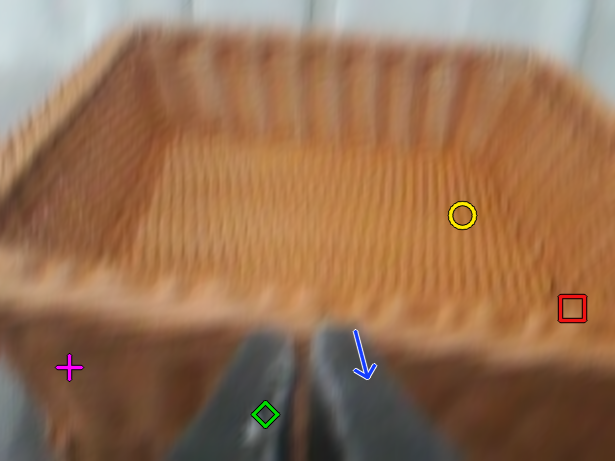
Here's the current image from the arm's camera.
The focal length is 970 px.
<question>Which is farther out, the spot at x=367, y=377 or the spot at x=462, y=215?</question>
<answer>The more distant is the spot at x=462, y=215.</answer>
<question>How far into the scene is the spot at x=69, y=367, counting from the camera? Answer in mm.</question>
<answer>The spot at x=69, y=367 sits about 248 mm away.</answer>
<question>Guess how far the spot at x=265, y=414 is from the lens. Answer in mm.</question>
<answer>Roughly 89 mm from the viewpoint.</answer>
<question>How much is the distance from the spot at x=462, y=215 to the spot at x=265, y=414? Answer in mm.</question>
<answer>roughly 382 mm</answer>
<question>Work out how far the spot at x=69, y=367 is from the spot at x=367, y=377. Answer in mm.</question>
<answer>I get 165 mm.</answer>
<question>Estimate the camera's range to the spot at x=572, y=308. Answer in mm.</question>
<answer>It's about 373 mm away.</answer>
